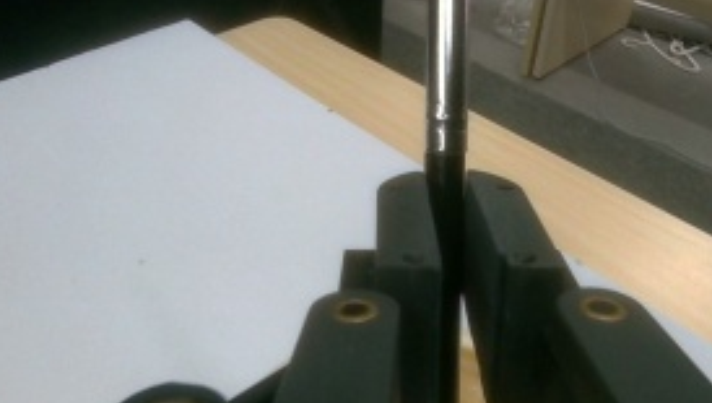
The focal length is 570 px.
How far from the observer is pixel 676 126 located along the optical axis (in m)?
1.49

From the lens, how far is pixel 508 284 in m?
0.07

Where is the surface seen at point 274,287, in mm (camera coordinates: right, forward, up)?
(-39, 278, -41)

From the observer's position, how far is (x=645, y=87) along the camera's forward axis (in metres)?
1.62

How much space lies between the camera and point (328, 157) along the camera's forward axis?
0.35m

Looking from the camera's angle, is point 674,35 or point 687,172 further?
point 674,35

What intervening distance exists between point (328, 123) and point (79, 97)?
7.05 inches

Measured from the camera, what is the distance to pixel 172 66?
0.44m

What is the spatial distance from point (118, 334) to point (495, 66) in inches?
63.52

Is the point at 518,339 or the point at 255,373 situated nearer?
the point at 518,339

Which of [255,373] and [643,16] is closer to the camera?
[255,373]

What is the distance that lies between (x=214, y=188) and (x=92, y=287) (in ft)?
0.28

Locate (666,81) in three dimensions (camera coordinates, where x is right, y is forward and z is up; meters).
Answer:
(0.943, 1.641, 0.363)

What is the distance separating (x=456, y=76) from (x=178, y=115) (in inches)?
13.09

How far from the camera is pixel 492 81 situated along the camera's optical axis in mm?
1646

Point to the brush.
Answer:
[448,14]

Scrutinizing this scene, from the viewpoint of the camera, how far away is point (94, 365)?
0.819 ft

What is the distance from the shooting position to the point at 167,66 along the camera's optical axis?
436 mm
